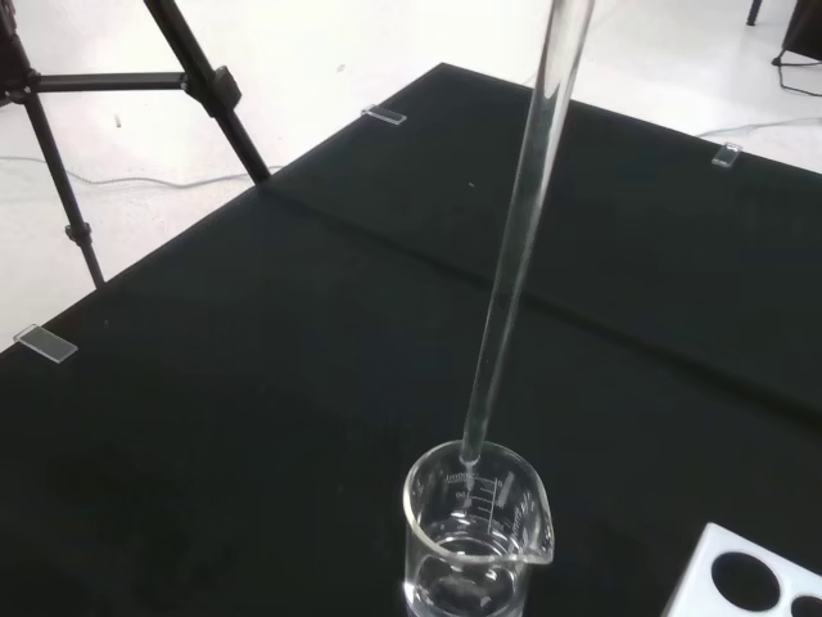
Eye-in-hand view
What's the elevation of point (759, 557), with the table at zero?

It's 0.083 meters up.

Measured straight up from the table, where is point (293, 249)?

It's 0.000 meters up.

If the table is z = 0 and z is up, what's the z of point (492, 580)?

Its height is 0.069 meters.

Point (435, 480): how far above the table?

Its height is 0.080 meters.

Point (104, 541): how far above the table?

It's 0.000 meters up.

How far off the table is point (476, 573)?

It's 0.080 meters up.

